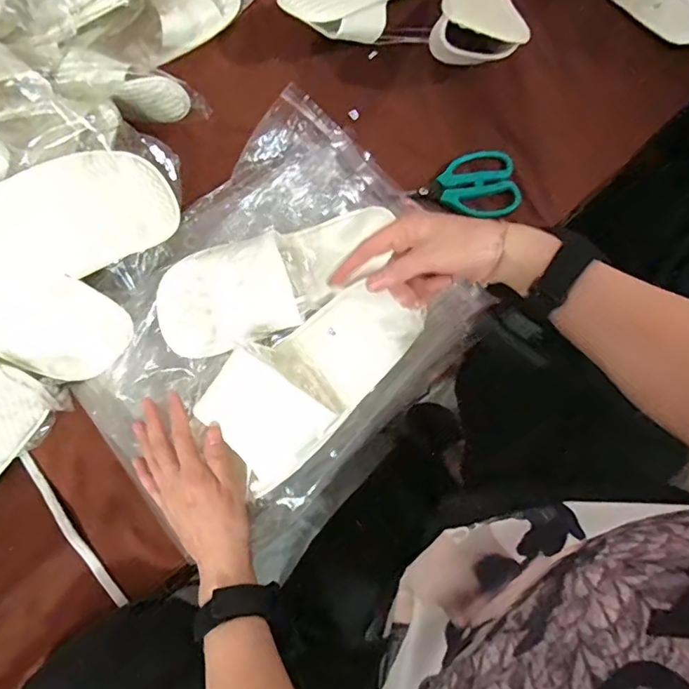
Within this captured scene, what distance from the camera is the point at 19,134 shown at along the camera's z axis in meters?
0.440

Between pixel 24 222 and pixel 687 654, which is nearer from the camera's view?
pixel 687 654

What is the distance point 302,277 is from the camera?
0.545m

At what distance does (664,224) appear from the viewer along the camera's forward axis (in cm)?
83.5

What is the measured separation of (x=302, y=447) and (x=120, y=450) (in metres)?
0.187

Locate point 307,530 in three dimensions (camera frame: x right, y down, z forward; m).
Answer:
(-0.089, 0.431, 1.168)

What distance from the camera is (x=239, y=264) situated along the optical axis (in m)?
0.494

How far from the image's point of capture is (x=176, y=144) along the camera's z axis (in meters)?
0.628

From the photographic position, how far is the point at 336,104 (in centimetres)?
62.7

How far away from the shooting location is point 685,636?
0.702ft

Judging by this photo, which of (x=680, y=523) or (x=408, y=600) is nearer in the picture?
(x=680, y=523)

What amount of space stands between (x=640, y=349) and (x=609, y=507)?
4.62 inches

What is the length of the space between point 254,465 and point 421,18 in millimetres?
599

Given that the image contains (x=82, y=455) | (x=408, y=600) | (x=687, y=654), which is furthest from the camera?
(x=82, y=455)

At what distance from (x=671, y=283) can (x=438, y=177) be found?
514 millimetres

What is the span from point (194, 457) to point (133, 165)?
0.281 m

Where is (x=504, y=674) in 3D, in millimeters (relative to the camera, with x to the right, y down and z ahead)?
(75, 156, 244)

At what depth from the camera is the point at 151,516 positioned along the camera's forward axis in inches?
18.38

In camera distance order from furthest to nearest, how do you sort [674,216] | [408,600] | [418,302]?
[674,216] > [418,302] > [408,600]

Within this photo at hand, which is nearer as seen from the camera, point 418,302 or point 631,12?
point 418,302

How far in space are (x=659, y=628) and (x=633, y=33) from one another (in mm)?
740

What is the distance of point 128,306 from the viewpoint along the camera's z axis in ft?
1.698

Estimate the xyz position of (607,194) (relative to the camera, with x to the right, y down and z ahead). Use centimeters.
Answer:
(41.6, -23.8, 85.6)
